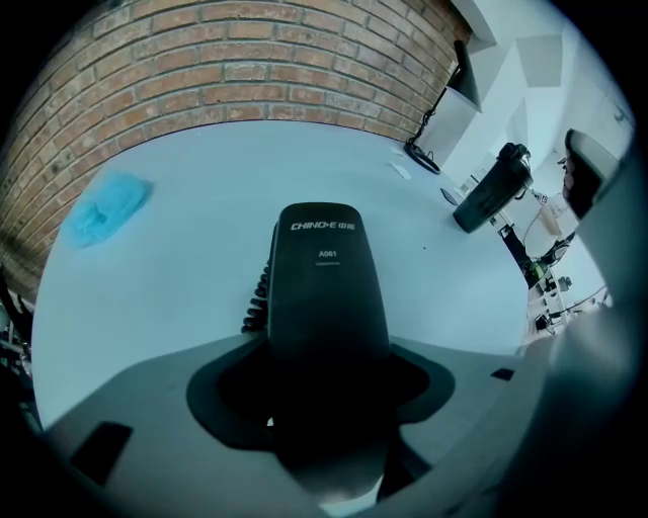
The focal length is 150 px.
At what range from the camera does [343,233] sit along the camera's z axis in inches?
3.87

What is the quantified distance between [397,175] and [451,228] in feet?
0.54

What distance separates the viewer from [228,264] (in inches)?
4.84

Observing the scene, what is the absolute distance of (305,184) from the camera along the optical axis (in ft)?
0.67

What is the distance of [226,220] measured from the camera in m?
0.14

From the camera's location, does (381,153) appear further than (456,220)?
Yes

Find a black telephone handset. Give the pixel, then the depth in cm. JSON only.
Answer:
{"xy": [326, 293], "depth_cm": 8.6}

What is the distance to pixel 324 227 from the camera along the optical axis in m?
0.10

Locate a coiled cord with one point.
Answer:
(256,301)

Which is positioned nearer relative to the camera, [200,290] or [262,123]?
[200,290]

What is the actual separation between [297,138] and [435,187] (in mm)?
390

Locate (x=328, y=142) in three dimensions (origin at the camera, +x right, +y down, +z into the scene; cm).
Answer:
(1.0, -28.1, 31.8)

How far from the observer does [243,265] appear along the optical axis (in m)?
0.13

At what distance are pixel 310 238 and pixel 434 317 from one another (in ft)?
0.53

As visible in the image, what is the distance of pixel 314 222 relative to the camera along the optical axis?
0.328 feet

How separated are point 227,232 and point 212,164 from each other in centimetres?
15.7

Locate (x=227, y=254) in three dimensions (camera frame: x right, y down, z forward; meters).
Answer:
(-0.089, -0.003, 0.127)

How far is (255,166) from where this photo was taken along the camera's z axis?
0.673 ft

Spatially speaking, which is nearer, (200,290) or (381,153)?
(200,290)
